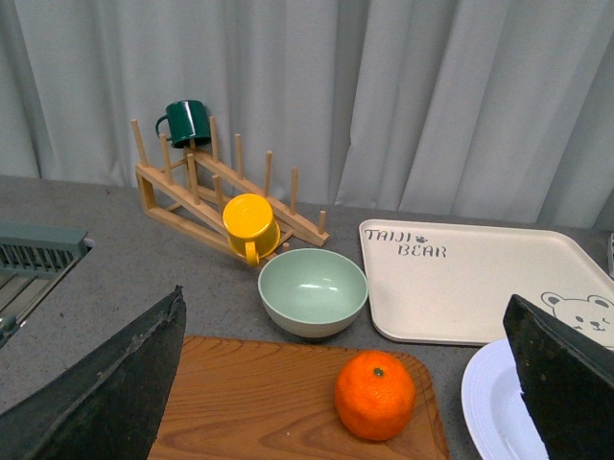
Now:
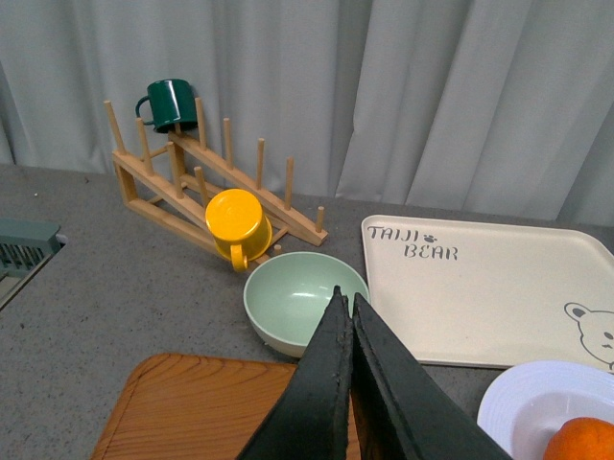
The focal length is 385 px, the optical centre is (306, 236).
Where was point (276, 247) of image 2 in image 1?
[285, 245]
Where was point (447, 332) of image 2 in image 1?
[437, 317]
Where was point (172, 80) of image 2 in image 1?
[188, 101]
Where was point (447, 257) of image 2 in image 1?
[437, 255]
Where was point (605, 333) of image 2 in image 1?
[577, 317]
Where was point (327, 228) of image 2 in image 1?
[328, 231]
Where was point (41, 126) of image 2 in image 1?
[67, 144]
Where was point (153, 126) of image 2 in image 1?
[170, 142]
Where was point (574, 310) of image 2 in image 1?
[549, 299]
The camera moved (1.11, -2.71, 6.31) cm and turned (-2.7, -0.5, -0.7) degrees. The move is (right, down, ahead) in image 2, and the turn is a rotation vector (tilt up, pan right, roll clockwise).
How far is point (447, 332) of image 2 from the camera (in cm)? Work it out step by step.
In image 1: (437, 317)
Lens distortion: small
Without the rotation = (437, 317) rotated by (2.7, 0.5, 0.7) degrees = (439, 300)
Parallax in y = 300 - 332 = -32 px
Pixels from centre = 300 - 236 = 64 px
Depth = (focal length * move down - pixels from centre * move ahead) / parallax = (385 * (-2.71) - 64 * 6.31) / (-32) = (-1043.35 - 403.84) / (-32) = -1447.19 / (-32) = 45.2 cm
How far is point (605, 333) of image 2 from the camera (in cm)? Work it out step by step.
In image 1: (577, 317)
Lens distortion: small
Without the rotation = (577, 317) rotated by (2.7, 0.5, 0.7) degrees = (579, 302)
Parallax in y = 302 - 333 = -31 px
Pixels from centre = 302 - 236 = 66 px
Depth = (focal length * move down - pixels from centre * move ahead) / parallax = (385 * (-2.71) - 66 * 6.31) / (-31) = (-1043.35 - 416.46) / (-31) = -1459.81 / (-31) = 47.1 cm
